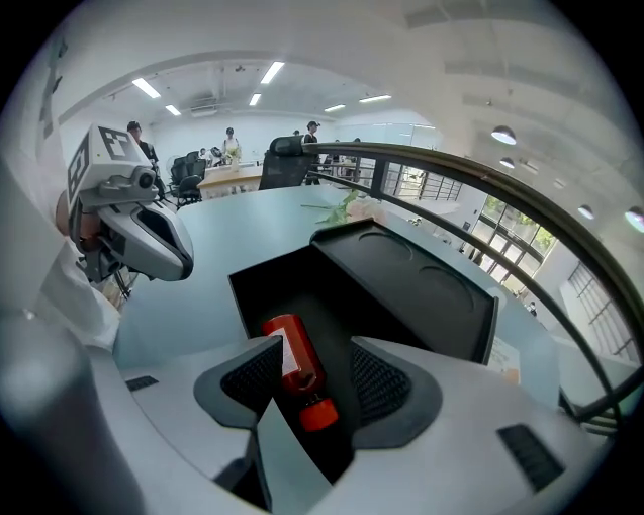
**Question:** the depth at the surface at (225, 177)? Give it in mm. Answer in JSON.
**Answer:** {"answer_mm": 1166}

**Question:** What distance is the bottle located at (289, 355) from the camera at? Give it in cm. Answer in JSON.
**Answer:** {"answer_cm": 11.5}

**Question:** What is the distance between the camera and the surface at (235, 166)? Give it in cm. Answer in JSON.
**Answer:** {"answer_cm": 146.8}

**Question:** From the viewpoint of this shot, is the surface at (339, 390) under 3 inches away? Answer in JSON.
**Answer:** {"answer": false}

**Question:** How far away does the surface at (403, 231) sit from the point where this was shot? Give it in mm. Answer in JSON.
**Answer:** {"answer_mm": 435}

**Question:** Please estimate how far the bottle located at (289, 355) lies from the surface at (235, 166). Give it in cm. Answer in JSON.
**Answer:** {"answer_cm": 202.0}

